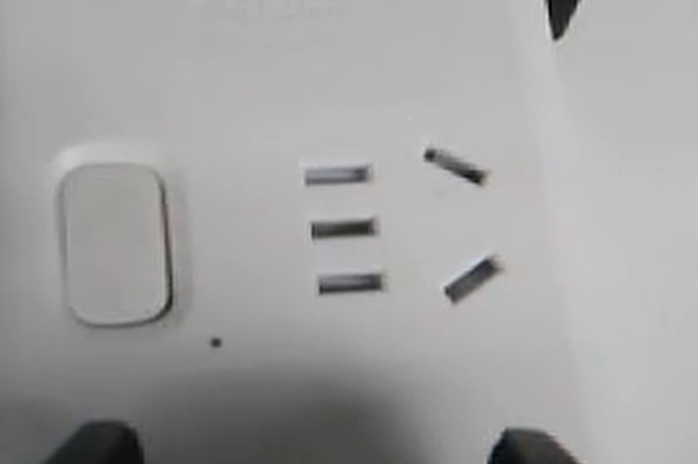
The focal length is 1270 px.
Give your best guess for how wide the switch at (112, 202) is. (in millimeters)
11
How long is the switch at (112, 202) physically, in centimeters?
1.8
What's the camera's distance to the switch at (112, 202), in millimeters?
136
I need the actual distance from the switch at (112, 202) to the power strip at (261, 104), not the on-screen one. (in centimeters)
2.0
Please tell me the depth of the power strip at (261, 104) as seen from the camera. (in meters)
0.142
